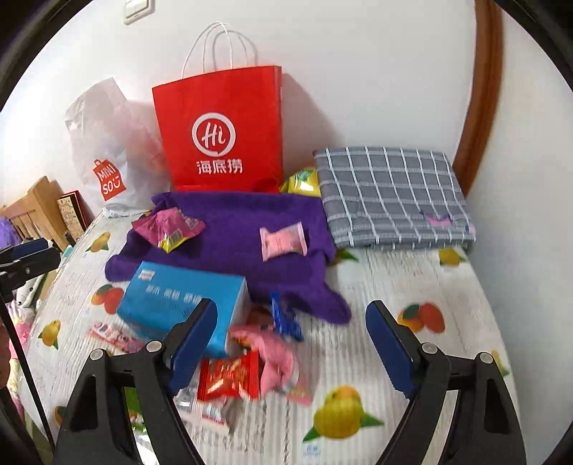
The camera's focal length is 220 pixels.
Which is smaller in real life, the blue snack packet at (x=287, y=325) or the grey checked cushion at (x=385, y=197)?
The blue snack packet

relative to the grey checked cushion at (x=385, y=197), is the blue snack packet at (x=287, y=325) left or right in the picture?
Left

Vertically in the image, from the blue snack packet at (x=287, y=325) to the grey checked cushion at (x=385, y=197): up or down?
Up

